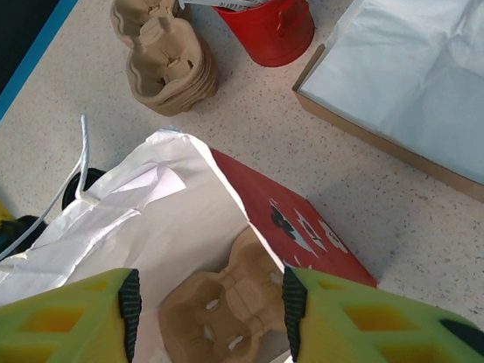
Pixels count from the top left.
the brown cup carrier at column 171, row 69 fingertip range (m) = 0.408
Aim at the red container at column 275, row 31 image vertical direction = up
the red container forward distance from tips along the tool axis (m) = 0.327
